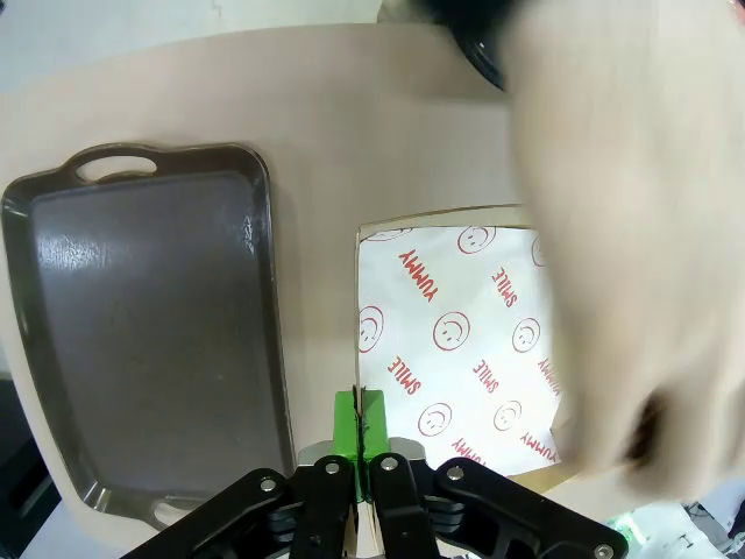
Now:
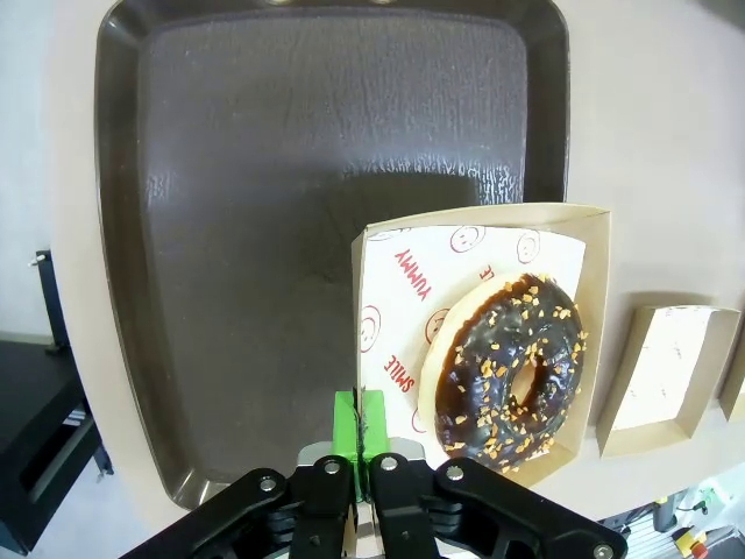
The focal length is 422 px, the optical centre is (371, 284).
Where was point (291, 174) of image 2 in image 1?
[114, 297]
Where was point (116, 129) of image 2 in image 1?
[20, 269]
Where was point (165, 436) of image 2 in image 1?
[74, 458]
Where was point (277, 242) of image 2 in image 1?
[114, 340]
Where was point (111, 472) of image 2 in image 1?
hidden
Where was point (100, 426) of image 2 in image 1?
[42, 453]
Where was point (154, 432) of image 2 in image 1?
[66, 455]
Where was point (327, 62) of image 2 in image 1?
[123, 223]
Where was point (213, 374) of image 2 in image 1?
[95, 420]
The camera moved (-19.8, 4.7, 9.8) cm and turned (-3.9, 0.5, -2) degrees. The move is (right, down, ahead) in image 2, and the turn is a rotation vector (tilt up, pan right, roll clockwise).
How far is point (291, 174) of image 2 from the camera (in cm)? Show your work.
Match in image 1: (114, 297)
Lens distortion: too large to triangulate
Depth ≈ 24.8 cm
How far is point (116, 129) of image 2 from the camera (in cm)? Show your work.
Match in image 1: (20, 269)
Lens distortion: too large to triangulate
Depth ≈ 21.7 cm
